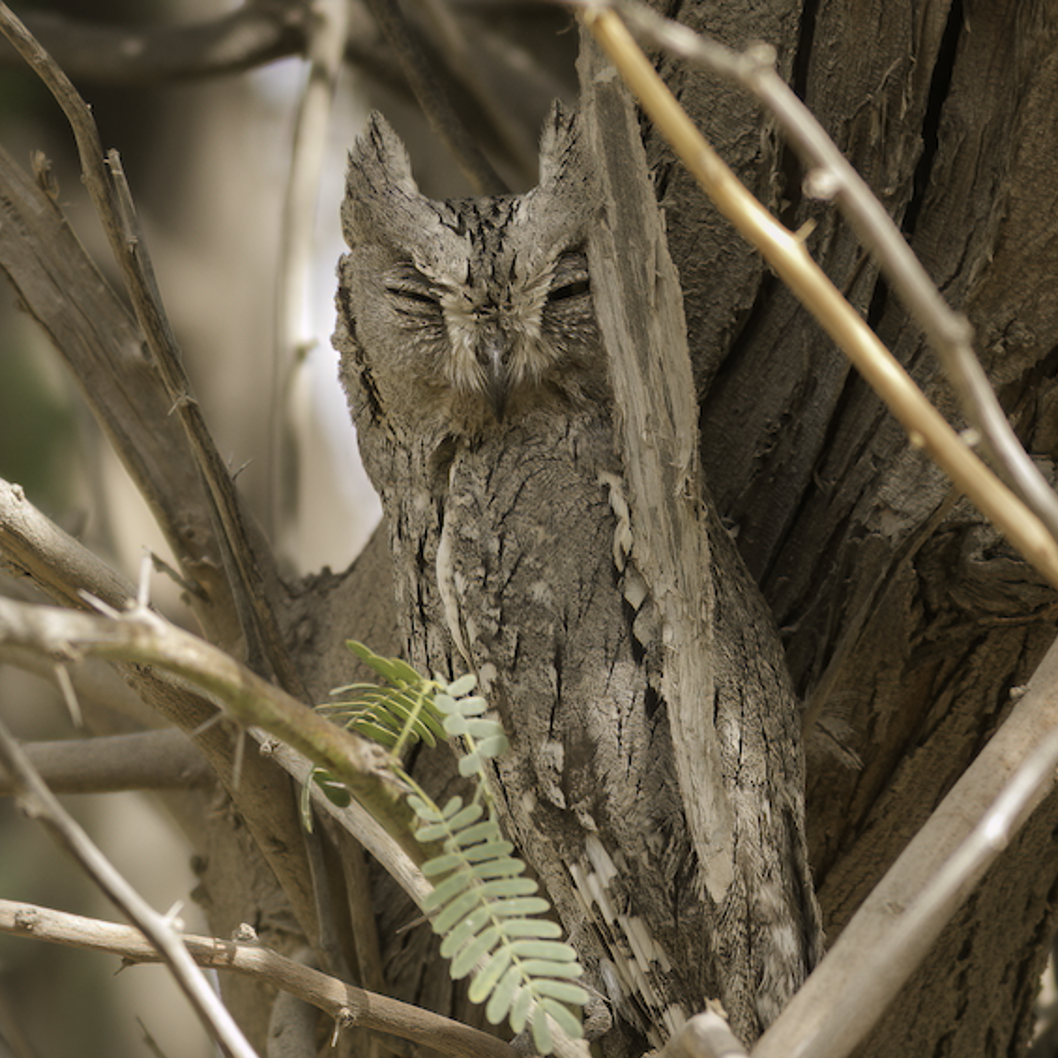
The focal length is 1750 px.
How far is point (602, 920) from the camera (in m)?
0.356
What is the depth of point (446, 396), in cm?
41.1
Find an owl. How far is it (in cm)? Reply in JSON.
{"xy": [562, 592], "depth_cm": 37.4}
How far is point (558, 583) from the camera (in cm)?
37.5
